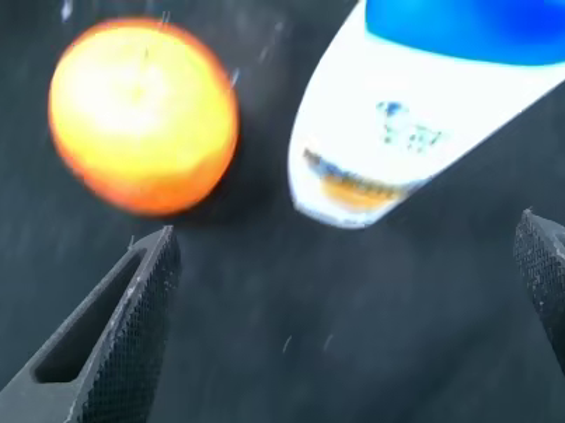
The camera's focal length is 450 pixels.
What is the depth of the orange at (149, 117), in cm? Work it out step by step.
True span ≈ 7.0 cm
Endpoints: (49, 117), (237, 117)
Apparent span = 237 - 49 = 188 px
Distance from the camera = focal length · true span / apparent span = 450 · 7.0 / 188 = 16.8 cm
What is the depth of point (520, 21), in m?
0.092
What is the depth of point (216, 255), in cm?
22.4
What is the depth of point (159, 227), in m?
0.221
